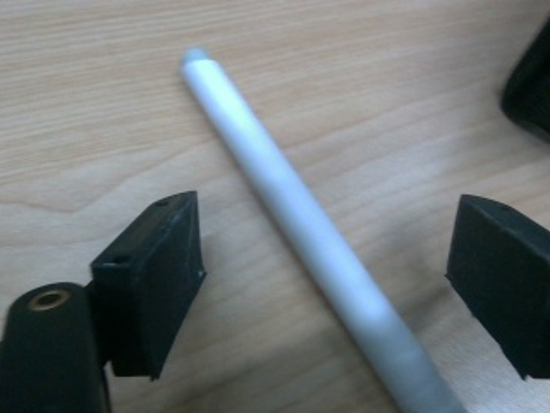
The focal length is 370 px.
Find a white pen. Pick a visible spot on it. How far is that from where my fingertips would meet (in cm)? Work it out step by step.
Where the fingertips would meet: at (324, 231), depth: about 11.4 cm
White pen: at (394, 351), depth: about 9.1 cm
Forward = object depth - fingertip depth = 9.1 - 11.4 = -2.3 cm
Right of the fingertips: about 1.5 cm
Down from the fingertips: about 2.8 cm
Distance = sqrt(forward^2 + right^2 + down^2) = sqrt((-2.3)^2 + 1.5^2 + 2.8^2) = 3.9 cm
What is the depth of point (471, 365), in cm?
9.8
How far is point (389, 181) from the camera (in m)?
0.12
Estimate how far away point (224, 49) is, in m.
0.14
